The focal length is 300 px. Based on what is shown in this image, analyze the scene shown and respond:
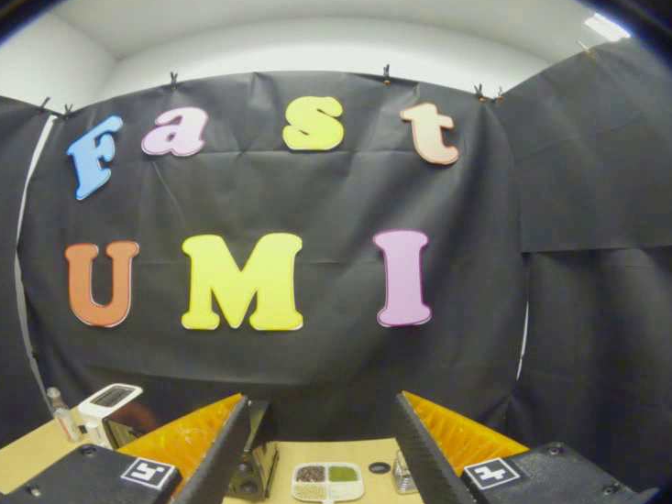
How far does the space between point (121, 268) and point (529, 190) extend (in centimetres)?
135.7

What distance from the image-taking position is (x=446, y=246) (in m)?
0.83

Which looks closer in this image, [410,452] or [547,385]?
[410,452]

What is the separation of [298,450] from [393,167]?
3.242 feet

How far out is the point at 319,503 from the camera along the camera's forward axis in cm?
38.0

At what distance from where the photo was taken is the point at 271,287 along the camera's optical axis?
0.80 metres

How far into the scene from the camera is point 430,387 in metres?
0.77

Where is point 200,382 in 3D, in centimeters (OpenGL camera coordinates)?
(-39.7, -42.7, -71.3)

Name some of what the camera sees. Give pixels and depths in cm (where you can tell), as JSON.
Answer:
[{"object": "small dark ring", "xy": [380, 467]}, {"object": "white box", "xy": [108, 405], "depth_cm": 47.8}, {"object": "clear bottle", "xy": [64, 415]}, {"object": "white dish", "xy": [328, 483], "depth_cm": 45.1}, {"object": "dark oven", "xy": [255, 463], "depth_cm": 37.9}]

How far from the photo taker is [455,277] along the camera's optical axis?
83.3cm

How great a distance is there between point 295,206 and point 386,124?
17.93 inches

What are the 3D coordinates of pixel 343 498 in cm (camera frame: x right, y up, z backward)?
(2.3, -57.6, -39.5)

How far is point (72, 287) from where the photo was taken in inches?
27.38

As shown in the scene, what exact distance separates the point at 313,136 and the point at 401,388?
0.92 meters

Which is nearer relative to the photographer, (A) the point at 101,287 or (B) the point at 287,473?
(B) the point at 287,473

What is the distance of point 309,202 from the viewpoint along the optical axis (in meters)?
0.85

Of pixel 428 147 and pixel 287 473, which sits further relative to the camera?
pixel 428 147

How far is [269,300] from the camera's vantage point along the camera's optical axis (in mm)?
795
